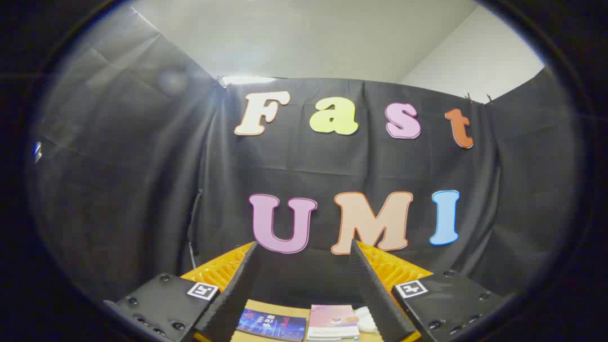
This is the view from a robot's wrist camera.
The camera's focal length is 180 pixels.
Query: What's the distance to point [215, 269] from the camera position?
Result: Approximately 9.1 cm
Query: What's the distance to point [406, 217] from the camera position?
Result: Approximately 70.6 cm
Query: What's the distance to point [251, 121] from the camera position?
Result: Approximately 94.4 cm
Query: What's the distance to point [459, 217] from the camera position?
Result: Approximately 64.2 cm
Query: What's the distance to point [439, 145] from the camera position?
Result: Approximately 74.1 cm
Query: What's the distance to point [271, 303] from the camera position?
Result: Approximately 71.7 cm
